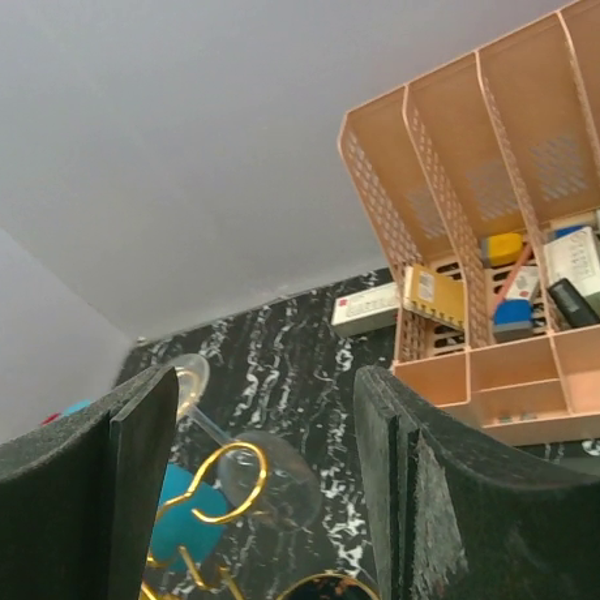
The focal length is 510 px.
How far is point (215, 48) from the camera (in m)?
0.676
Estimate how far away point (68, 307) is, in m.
1.072
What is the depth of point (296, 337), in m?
0.845
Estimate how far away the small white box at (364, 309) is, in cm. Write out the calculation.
Real span ≈ 6.0 cm
Edges: (361, 293), (370, 331)
Apparent span = √((370 - 361)² + (331 - 293)²) = 39 px
Distance = focal length × real span / apparent span = 510 × 6.0 / 39 = 78.5 cm
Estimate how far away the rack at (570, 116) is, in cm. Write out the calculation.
Real span ≈ 41.6 cm
Edges: (512, 32), (549, 442)
Apparent span = √((549 - 512)² + (442 - 32)²) = 412 px
Distance = focal length × real span / apparent span = 510 × 41.6 / 412 = 51.5 cm
